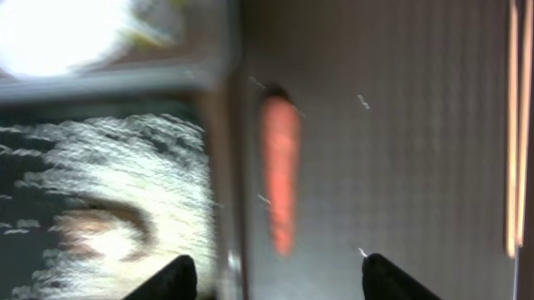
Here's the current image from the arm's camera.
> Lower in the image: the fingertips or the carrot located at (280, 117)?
The fingertips are lower in the image.
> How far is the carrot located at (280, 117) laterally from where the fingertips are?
1 millimeter to the right.
